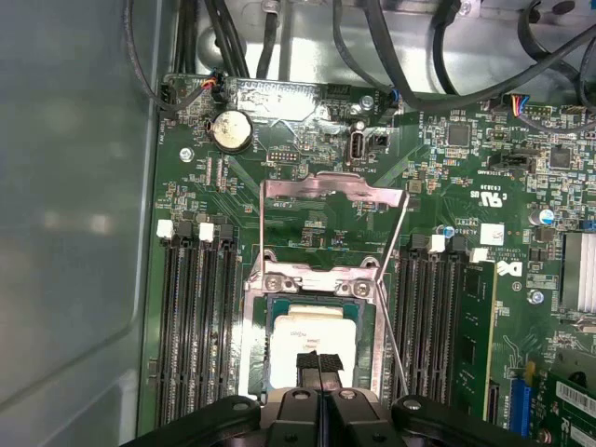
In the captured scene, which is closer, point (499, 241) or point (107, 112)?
point (107, 112)

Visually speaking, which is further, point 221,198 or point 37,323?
point 221,198

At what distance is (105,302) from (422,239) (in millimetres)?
152

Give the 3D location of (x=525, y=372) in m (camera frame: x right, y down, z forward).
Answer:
(0.124, 0.078, 0.198)

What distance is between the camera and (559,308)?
8.05 inches

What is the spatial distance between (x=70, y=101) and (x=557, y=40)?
0.866ft

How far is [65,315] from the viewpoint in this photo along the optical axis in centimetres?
13.1

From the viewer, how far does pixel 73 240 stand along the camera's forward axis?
0.436 feet

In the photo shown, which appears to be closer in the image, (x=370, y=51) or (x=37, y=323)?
(x=37, y=323)

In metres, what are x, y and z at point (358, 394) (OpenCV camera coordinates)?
(0.019, 0.053, 0.117)

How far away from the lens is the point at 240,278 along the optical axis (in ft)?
0.654

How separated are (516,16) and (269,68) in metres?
0.153

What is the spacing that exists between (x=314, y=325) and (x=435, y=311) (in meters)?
0.067

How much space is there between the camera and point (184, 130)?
0.200m

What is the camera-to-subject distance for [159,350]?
196 mm

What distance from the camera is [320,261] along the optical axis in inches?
7.94

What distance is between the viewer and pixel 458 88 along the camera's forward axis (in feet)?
0.713

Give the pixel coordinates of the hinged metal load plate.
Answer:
[331,191]
